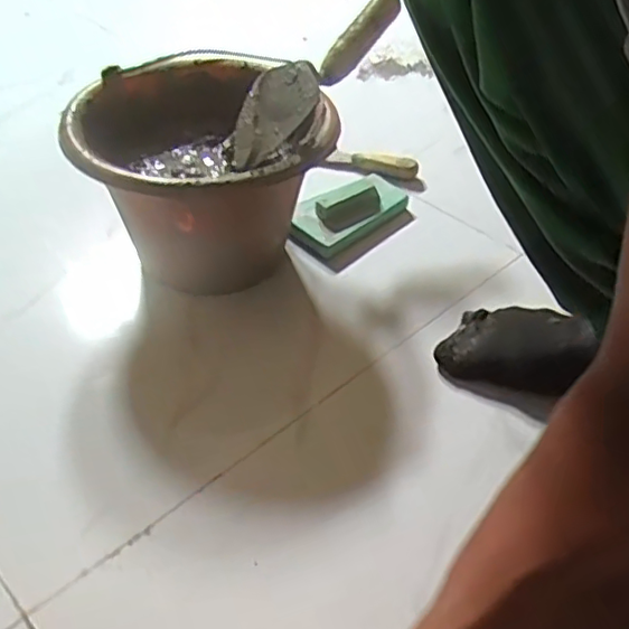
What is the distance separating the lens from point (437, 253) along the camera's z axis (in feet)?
2.456

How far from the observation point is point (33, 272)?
1.079 m

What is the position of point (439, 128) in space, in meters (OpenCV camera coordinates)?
(0.196, -0.293, 1.066)

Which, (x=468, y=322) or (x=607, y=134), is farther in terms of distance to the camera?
(x=468, y=322)

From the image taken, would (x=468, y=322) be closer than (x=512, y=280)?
Yes

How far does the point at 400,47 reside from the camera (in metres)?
1.200

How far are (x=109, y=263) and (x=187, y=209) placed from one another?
552 millimetres

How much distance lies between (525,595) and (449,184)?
2.093ft

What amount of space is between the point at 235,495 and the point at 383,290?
0.281 metres

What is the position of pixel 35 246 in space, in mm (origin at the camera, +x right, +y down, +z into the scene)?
(-430, -104, 1034)

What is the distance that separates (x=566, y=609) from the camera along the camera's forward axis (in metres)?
0.297

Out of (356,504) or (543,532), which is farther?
(356,504)

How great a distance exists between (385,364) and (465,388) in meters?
0.075

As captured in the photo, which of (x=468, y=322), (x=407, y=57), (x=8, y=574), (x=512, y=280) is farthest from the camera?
(x=407, y=57)

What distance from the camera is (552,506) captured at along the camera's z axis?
307mm

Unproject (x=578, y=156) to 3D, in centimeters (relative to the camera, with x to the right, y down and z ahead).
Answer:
(14.7, -8.8, 37.8)

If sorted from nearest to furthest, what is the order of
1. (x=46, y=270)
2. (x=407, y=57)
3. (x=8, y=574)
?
1. (x=8, y=574)
2. (x=46, y=270)
3. (x=407, y=57)

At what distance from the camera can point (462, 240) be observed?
766 millimetres

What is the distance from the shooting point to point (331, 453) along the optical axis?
0.546m

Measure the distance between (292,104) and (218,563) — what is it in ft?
1.423

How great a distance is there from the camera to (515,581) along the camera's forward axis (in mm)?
299

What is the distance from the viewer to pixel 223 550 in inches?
19.24

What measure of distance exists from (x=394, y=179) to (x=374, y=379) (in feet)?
1.062
